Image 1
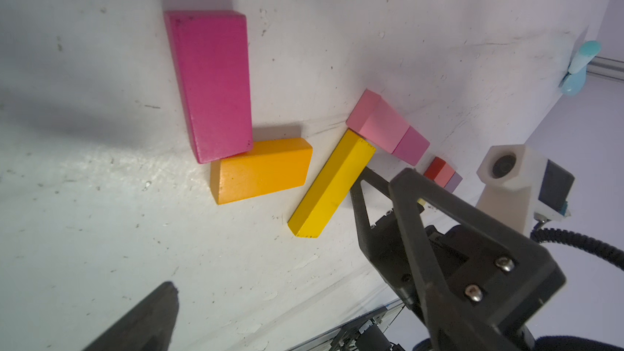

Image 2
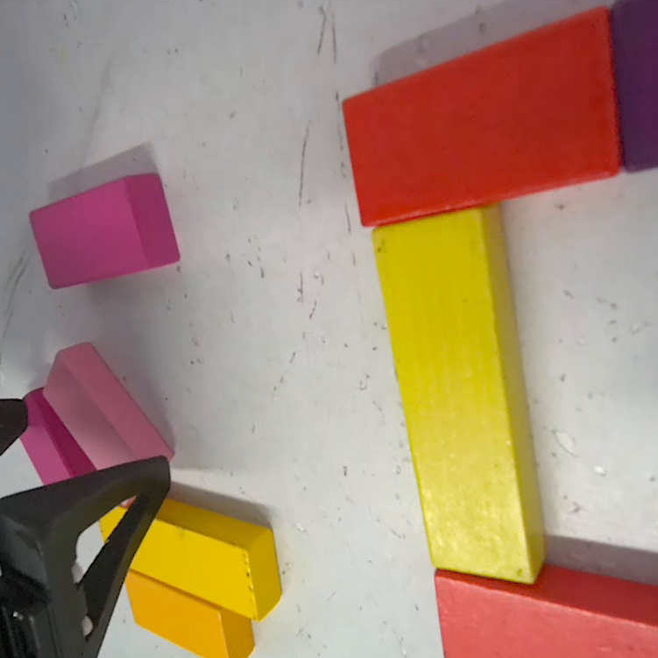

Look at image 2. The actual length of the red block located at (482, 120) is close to 5.8 centimeters.
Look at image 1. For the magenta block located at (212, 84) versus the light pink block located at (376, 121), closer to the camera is the magenta block.
